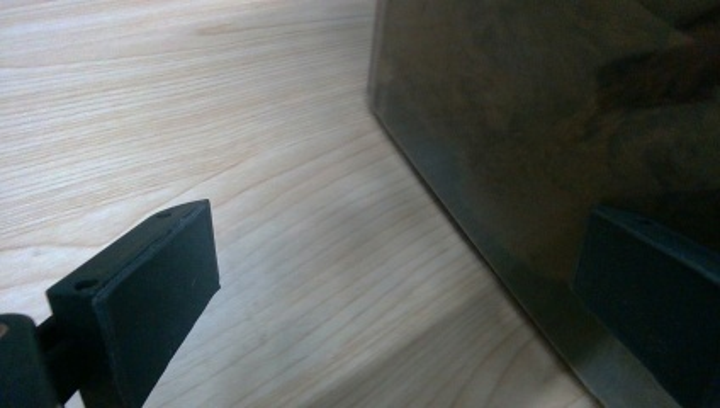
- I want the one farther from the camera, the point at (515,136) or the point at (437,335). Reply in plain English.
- My answer is the point at (437,335).
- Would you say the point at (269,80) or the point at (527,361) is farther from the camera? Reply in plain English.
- The point at (269,80), I'd say.
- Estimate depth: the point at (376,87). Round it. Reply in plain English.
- About 7 inches.
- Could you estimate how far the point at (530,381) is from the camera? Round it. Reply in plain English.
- Depth: 5 inches.
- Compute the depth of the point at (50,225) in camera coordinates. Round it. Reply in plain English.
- That's 5 inches.
